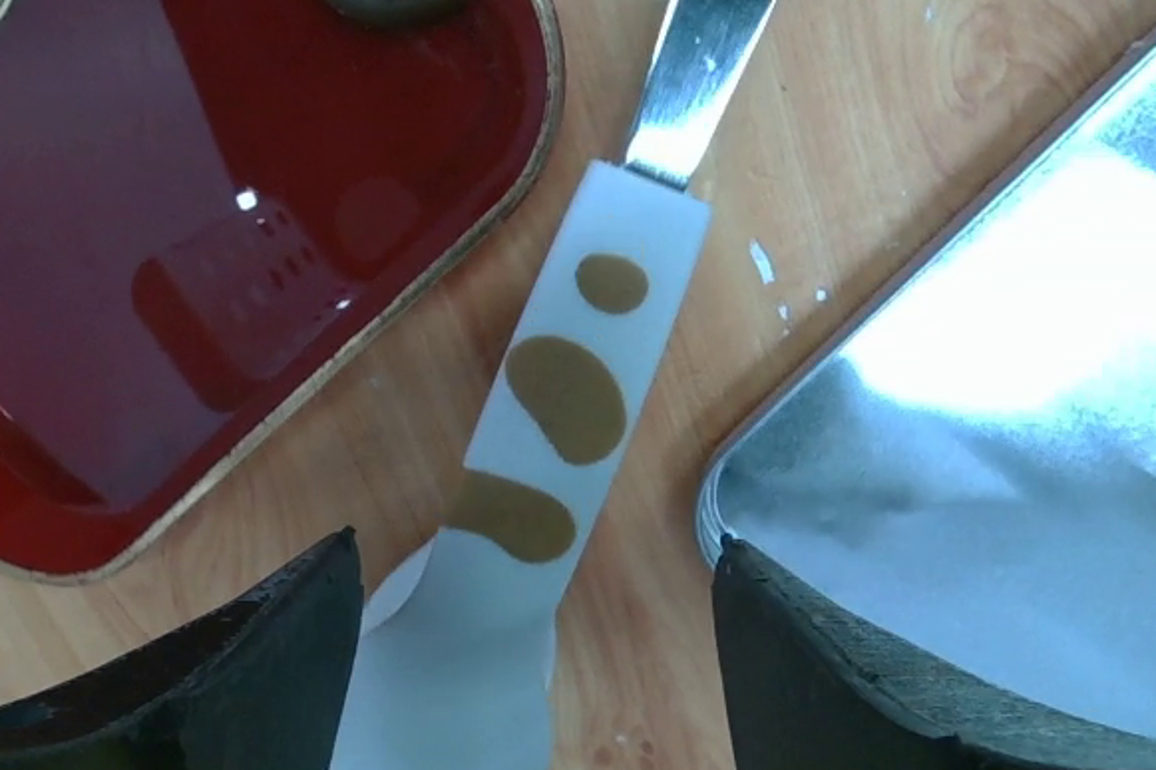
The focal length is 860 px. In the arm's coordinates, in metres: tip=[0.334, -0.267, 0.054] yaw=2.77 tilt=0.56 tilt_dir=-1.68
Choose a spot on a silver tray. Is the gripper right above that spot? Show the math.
Silver tray: at (1053, 470)
Spot straight below the gripper: (536, 550)
Error right in the picture ≈ 0.099 m
Error up in the picture ≈ 0.007 m
Picture right, in the arm's axes = (cos(yaw), sin(yaw)) = (cos(2.77), sin(2.77)) = (-0.932, 0.363)
Picture up, in the arm's axes = (-sin(yaw), cos(yaw)) = (-0.363, -0.932)
Move = error right · picture right + error up · picture up = 0.099 · (-0.932, 0.363) + 0.007 · (-0.363, -0.932) = (-0.095, 0.029) m
Goal = tip + move = (0.334, -0.267) + (-0.095, 0.029) = (0.239, -0.238) m
Distance to move = √((-0.095)² + 0.029²) = 0.099 m
Lined up (within 0.02 m)? 0.099 ≥ 0.02, so no
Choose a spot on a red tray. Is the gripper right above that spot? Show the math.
Red tray: at (80, 197)
Spot straight below the gripper: (536, 550)
Error right in the picture ≈ -0.101 m
Error up in the picture ≈ 0.054 m
Picture right, in the arm's axes = (cos(yaw), sin(yaw)) = (cos(2.77), sin(2.77)) = (-0.932, 0.363)
Picture up, in the arm's axes = (-sin(yaw), cos(yaw)) = (-0.363, -0.932)
Move = error right · picture right + error up · picture up = -0.101 · (-0.932, 0.363) + 0.054 · (-0.363, -0.932) = (0.075, -0.087) m
Goal = tip + move = (0.334, -0.267) + (0.075, -0.087) = (0.409, -0.354) m
Distance to move = √(0.075² + (-0.087)²) = 0.115 m
Lined up (within 0.02 m)? 0.115 ≥ 0.02, so no
